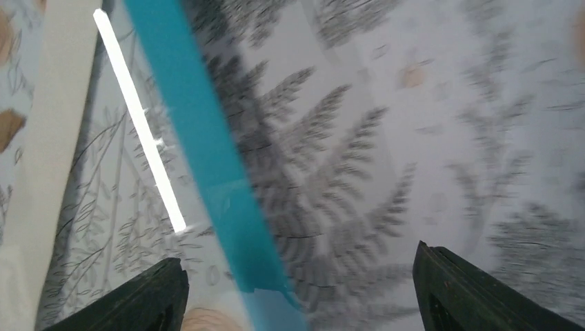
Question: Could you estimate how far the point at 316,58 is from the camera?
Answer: 13 cm

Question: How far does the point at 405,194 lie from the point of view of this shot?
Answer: 14 cm

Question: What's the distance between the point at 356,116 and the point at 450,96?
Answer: 4 cm

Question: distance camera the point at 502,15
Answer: 13 cm

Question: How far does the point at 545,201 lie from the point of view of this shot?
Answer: 14 cm

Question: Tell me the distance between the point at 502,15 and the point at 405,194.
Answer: 9 cm

